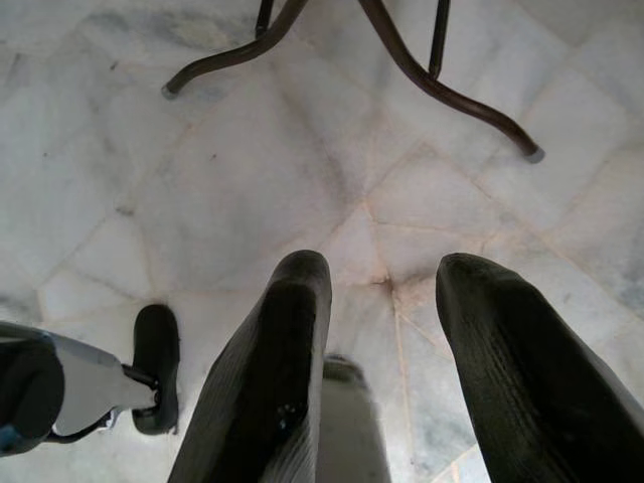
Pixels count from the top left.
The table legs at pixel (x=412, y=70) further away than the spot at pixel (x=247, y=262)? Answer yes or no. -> no
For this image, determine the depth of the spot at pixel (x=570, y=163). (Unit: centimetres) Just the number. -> 66.4
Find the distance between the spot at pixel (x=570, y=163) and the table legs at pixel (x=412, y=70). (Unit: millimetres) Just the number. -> 346
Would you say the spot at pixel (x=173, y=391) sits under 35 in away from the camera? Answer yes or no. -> yes
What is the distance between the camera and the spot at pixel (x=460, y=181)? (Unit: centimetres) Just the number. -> 66.6
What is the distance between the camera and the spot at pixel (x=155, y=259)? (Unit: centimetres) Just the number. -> 67.3
